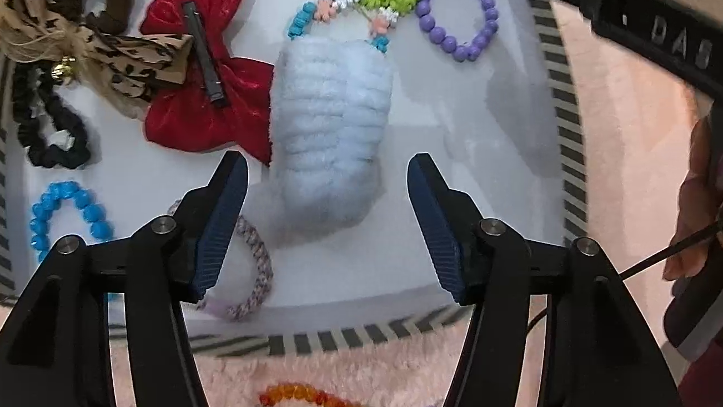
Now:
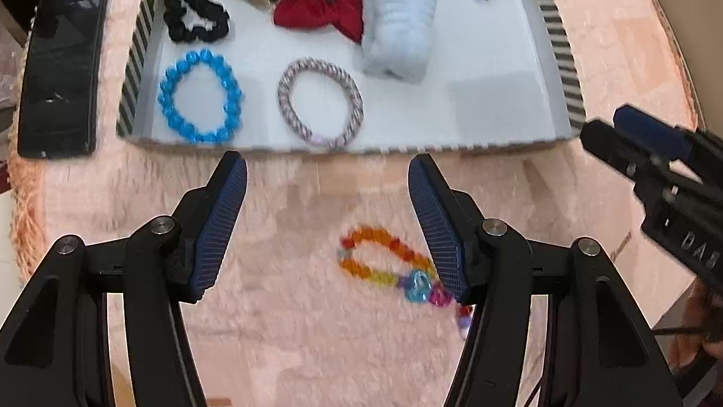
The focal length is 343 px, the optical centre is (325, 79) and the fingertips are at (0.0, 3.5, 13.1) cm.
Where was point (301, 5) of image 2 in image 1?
[180, 112]
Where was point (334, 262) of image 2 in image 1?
out of view
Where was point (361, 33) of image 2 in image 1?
[268, 156]
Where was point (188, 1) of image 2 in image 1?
[46, 103]
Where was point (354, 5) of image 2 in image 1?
[257, 108]
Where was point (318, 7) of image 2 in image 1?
[203, 114]
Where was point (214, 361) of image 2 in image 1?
out of view
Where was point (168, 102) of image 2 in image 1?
[42, 247]
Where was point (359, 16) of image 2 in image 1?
[264, 127]
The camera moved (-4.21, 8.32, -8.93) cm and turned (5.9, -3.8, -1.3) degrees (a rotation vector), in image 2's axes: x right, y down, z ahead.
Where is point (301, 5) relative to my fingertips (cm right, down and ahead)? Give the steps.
Same point in image 1: (180, 112)
Lens distortion: small
Without the rotation = (180, 112) rotated by (-5.9, 3.8, 1.3) degrees = (203, 144)
Shift in y = 144 - 5 = 139 px
Pixels from centre = 144 - 79 = 65 px
Depth = (focal length * move down - pixels from centre * move ahead) / shift = (343 * 8.32 - 65 * (-8.93)) / 139 = (2853.76 - (-580.45)) / 139 = 3434.21 / 139 = 24.7 cm
Right of the camera = (x - centre x) * depth / focal length = (301 - 325) * 24.7 / 343 = -1.7 cm
Down from the camera = (y - centre y) * depth / focal length = (5 - 79) * 24.7 / 343 = -5.3 cm
Offset = (right, down, depth) - fingertips = (-1.7, -5.3, 24.7) - (0.0, 3.5, 13.1) = (-1.7, -8.8, 11.6) cm
Is that point where the fingertips would close? no
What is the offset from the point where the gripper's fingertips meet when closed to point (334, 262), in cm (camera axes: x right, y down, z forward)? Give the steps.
Same point in image 1: out of view, so can't triangulate
Depth by eye ≈ 19.0 cm
Right of the camera ≈ 0.5 cm
Down from the camera ≈ 11.3 cm
Offset = (right, down, depth) - fingertips = (0.5, 11.3, 19.0) - (0.0, 3.5, 13.1) = (0.5, 7.8, 5.9) cm
Is that point where the fingertips would close? no
